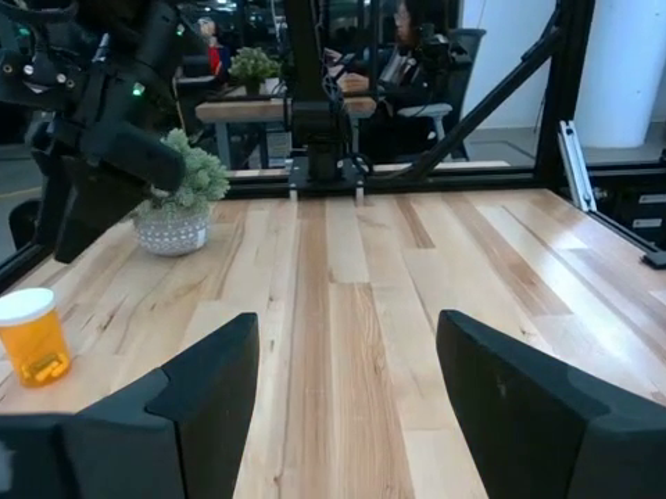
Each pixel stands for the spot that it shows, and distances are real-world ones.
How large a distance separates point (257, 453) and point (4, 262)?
426 millimetres

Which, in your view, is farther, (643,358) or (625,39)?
(625,39)

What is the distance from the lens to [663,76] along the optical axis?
3713mm

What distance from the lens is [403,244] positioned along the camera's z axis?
56.9cm

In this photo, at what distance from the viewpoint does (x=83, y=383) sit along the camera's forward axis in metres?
0.343

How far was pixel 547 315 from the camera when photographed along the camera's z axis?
16.50 inches

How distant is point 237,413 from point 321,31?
2.089ft

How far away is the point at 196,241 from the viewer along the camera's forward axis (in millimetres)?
550

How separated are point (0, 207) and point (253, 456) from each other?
4.216 meters

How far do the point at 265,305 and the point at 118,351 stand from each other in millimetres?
140

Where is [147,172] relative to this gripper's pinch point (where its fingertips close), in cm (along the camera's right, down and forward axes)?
(-12.5, -7.0, 17.6)

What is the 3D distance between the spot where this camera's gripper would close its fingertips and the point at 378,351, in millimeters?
275

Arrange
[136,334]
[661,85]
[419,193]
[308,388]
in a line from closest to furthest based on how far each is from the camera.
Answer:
[308,388] → [136,334] → [419,193] → [661,85]

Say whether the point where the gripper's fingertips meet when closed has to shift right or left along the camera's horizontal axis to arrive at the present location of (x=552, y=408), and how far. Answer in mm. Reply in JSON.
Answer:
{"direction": "right", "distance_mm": 27}

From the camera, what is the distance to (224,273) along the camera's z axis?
50.7 cm

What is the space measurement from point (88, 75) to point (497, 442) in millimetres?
335

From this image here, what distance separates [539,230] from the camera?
60.0 centimetres

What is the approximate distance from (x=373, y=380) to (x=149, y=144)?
0.759 ft

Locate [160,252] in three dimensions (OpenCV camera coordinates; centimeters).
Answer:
(-21.2, 0.4, 53.9)

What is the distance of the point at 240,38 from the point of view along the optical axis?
335.5 cm

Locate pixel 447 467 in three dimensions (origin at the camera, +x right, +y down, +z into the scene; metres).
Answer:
(0.069, 0.132, 0.271)

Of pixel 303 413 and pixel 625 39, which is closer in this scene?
pixel 303 413

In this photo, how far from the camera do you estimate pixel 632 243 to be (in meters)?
0.557

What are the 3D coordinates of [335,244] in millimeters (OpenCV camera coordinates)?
(2, -6, 574)

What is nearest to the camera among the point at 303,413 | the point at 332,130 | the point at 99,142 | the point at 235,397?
the point at 235,397

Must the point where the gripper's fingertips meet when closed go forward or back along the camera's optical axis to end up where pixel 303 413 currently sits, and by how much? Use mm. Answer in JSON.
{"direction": "forward", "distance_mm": 202}

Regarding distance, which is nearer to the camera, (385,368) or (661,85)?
(385,368)
